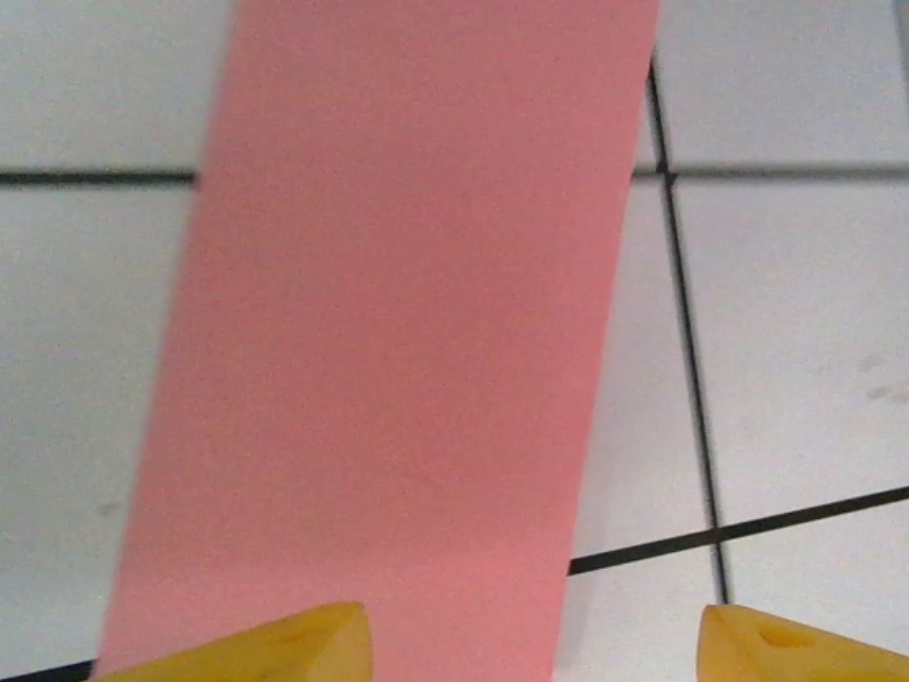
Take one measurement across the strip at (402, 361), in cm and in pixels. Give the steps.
Real span: about 10.0 cm
Endpoints: (169, 323), (595, 394)
Span in the image = sqrt((595 - 169)^2 + (394 - 323)^2) = 432 px
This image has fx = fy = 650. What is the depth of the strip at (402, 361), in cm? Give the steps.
Depth = focal length * real span / span in the image = 650 * 10.0 / 432 = 15.0 cm
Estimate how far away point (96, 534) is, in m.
0.13
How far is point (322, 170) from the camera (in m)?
0.15
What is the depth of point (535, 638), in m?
0.16
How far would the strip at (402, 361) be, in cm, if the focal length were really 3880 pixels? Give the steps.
Depth = focal length * real span / span in the image = 3880 * 10.0 / 432 = 89.8 cm
